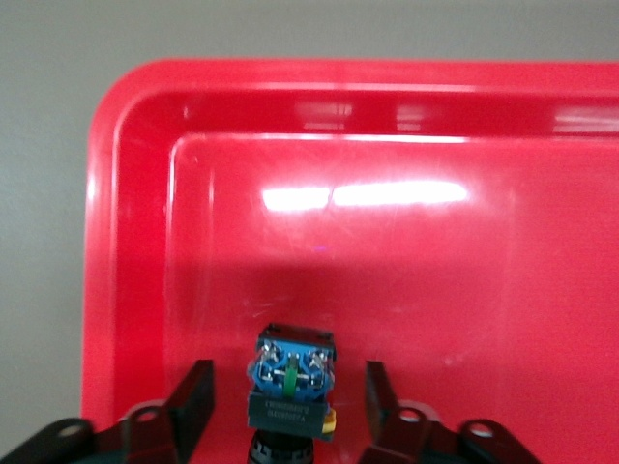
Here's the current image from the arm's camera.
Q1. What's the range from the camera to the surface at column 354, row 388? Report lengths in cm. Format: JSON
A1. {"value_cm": 18.3}

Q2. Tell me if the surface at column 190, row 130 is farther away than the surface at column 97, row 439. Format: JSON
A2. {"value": true}

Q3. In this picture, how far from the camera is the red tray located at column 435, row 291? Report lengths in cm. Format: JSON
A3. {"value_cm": 18.1}

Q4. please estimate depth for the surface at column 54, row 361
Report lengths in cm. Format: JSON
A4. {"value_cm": 19.1}

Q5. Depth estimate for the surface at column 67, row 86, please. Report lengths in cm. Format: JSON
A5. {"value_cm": 19.1}

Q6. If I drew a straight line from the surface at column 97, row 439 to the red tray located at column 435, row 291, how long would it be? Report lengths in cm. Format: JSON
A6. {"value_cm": 14.6}

